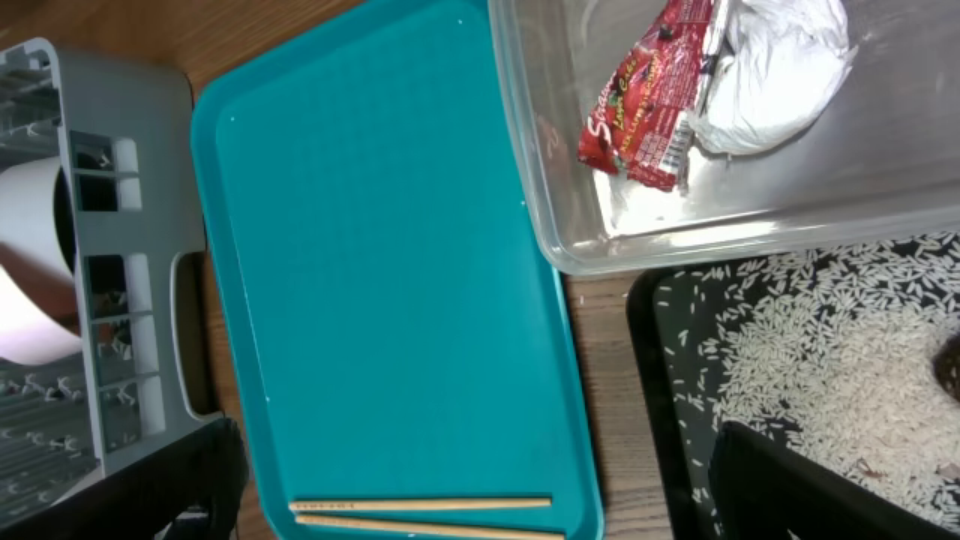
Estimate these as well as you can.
To reach the white tissue, the hand has to go right.
In the eye-in-hand camera, the up/down gap between the gripper's aim and the red wrapper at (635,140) is 1 in up.
Only counting the approach direction, the red wrapper is forward of the fingertip plane by 8 in.
Laterally, the red wrapper lies away from the gripper tips by 3 in right.
